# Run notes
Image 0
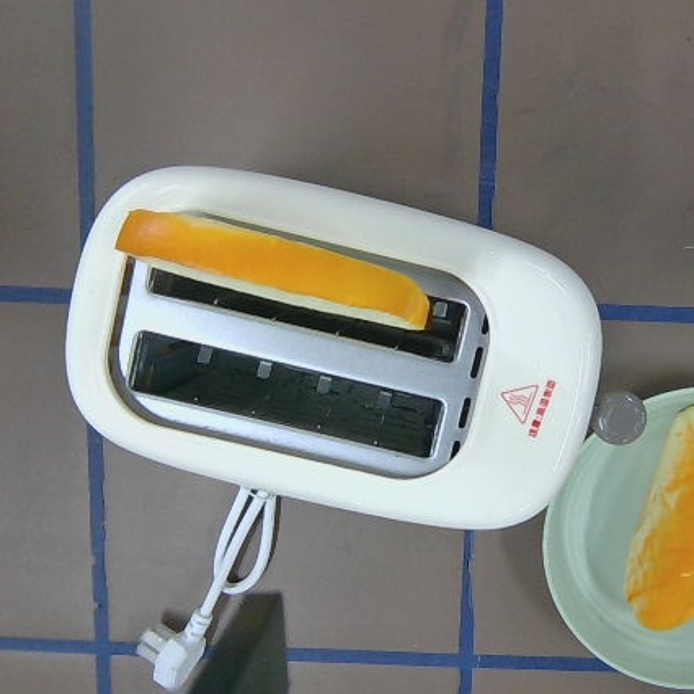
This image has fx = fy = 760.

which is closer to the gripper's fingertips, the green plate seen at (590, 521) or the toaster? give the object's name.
The toaster.
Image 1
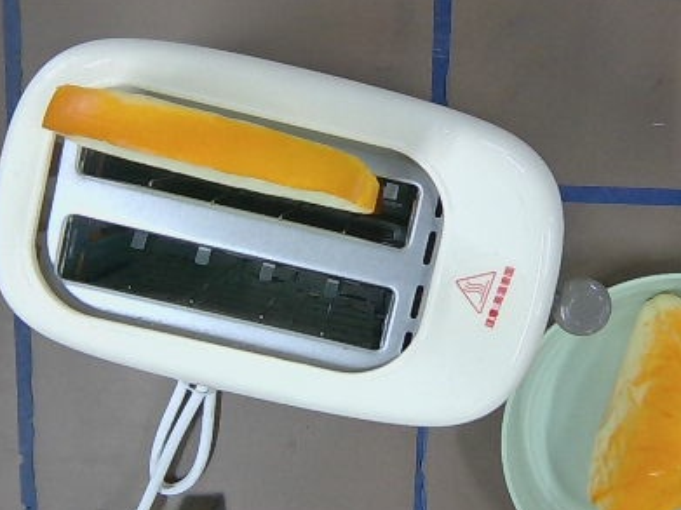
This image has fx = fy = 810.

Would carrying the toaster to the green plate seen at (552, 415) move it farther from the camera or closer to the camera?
Farther.
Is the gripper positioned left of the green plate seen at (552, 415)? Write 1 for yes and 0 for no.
1
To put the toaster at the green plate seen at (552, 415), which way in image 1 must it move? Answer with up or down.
Down.
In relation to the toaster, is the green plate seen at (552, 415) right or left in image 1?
Right.
